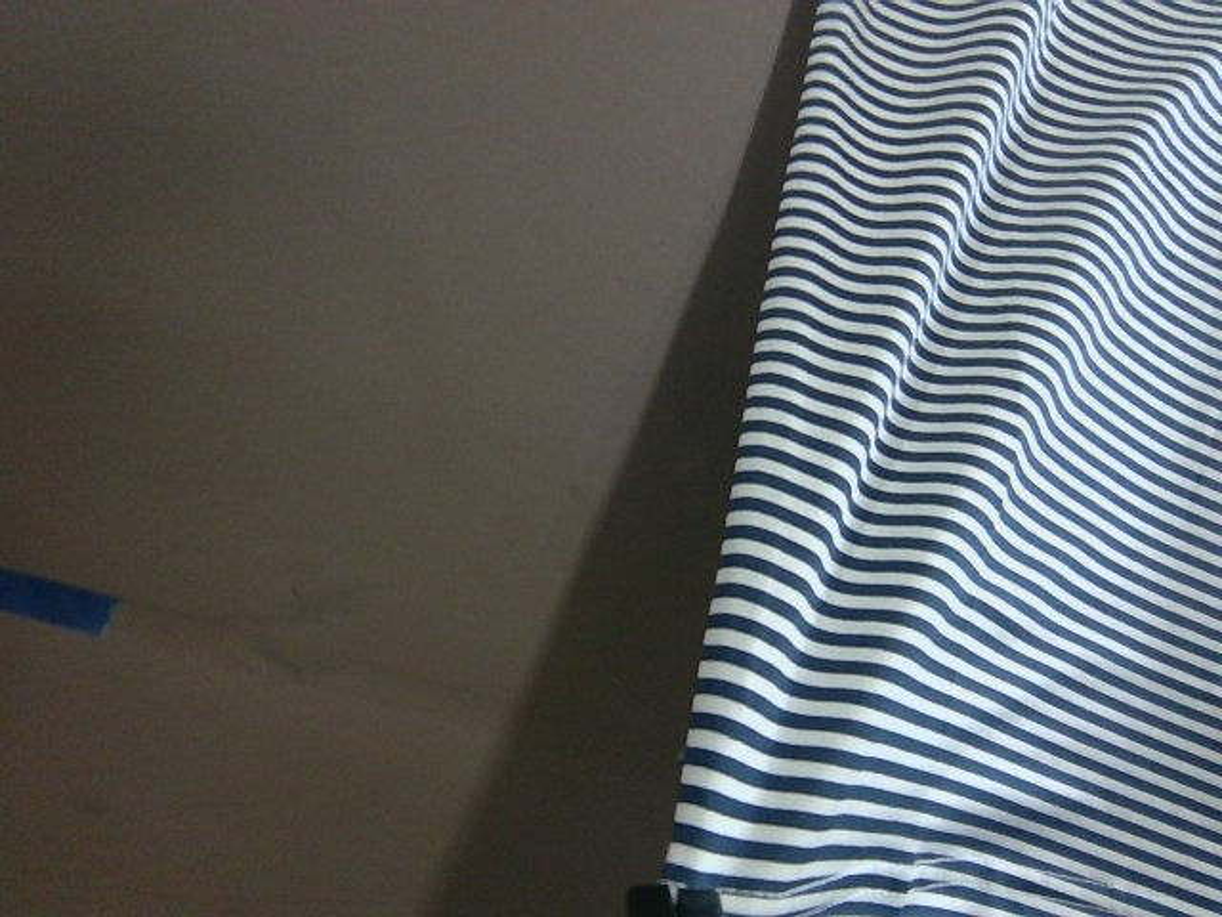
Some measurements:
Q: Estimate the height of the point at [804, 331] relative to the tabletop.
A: 1.0 inches
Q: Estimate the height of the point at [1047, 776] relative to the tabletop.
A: 0.7 inches
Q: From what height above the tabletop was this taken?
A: 9.0 inches
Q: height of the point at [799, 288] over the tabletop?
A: 0.9 inches
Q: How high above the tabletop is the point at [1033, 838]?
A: 0.9 inches
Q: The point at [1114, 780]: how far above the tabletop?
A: 0.6 inches
